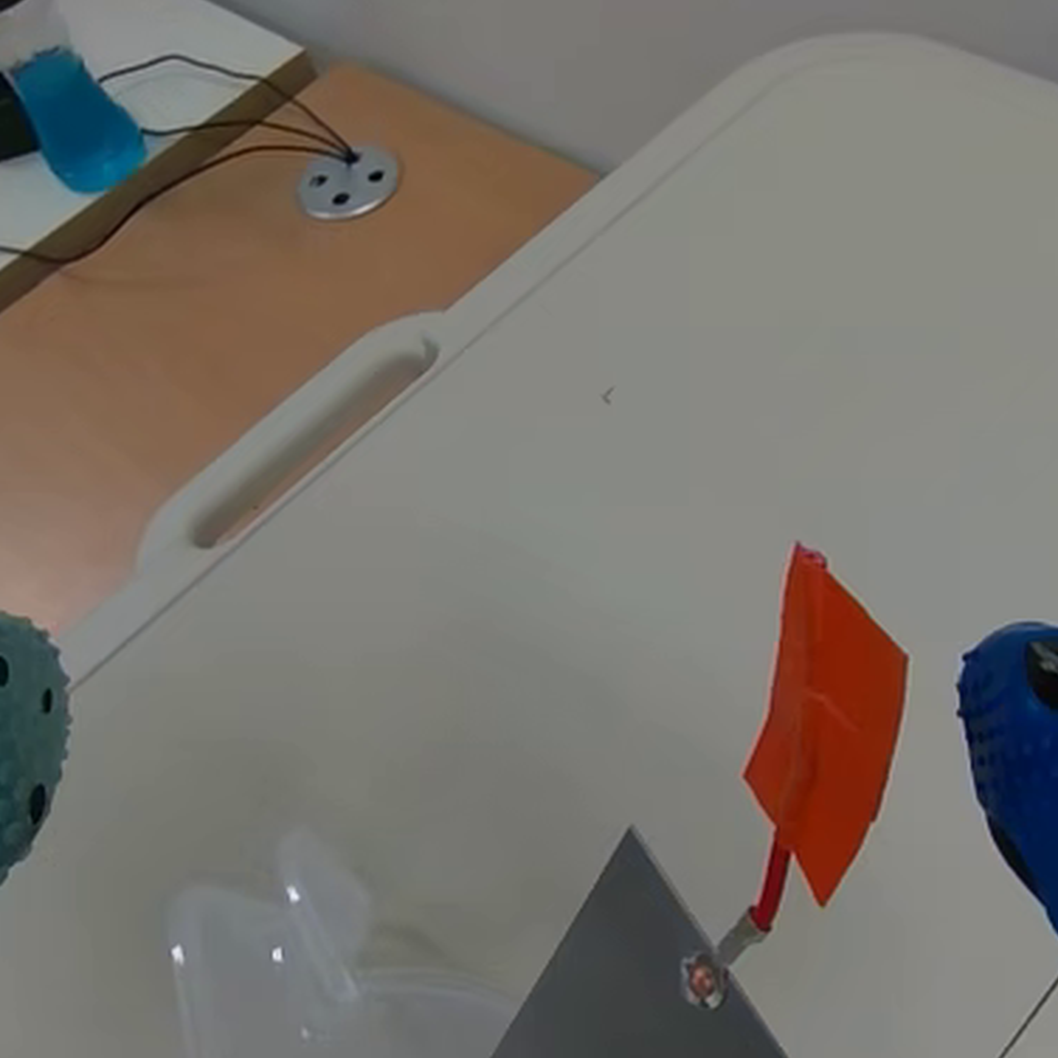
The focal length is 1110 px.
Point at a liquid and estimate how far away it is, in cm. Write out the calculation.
Position in the image: (88, 136)
Endpoints: (41, 137), (112, 102)
Size in pixels = √((112 − 41)² + (137 − 102)²) = 79 px
Physical size ≈ 5.6 cm
Distance from the camera = focal length × physical size ÷ size in pixels = 1110 × 5.6 ÷ 79 = 78.7 cm
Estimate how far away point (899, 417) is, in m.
0.34
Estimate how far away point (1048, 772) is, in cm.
9.8
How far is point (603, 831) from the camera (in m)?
0.29
